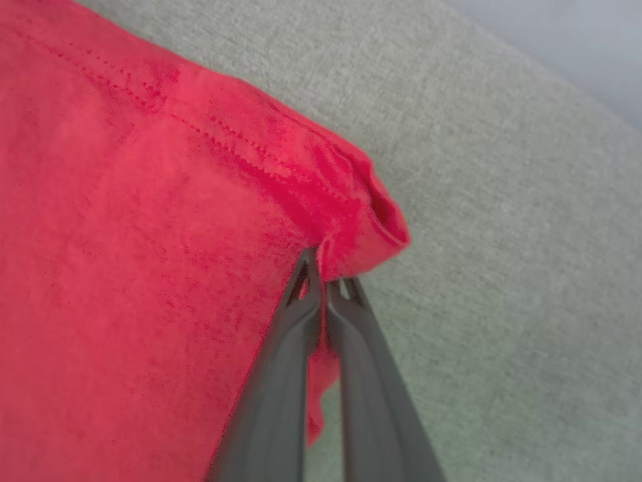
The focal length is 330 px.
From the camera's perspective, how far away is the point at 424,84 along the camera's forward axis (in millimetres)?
119

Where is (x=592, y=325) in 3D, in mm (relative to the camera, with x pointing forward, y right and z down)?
(122, 103, 32)

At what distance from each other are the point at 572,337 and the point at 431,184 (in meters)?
0.079

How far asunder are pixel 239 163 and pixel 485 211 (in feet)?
0.289

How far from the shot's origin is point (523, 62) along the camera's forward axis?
0.129 metres

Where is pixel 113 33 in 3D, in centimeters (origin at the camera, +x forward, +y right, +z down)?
(10.6, -7.0, -7.0)

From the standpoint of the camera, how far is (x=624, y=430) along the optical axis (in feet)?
0.400

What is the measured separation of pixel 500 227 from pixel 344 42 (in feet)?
0.287

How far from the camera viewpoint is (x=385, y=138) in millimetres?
114

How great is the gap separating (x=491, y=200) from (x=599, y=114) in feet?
0.226

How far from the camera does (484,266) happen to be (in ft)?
0.381

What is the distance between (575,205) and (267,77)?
0.125m

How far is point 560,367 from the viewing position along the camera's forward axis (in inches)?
4.67

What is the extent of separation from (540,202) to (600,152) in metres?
0.039

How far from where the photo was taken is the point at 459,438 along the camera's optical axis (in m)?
0.111

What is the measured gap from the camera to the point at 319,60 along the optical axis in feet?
0.371

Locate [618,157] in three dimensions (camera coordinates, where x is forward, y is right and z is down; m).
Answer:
(0.132, 0.124, -0.035)

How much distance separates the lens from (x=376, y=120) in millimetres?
114
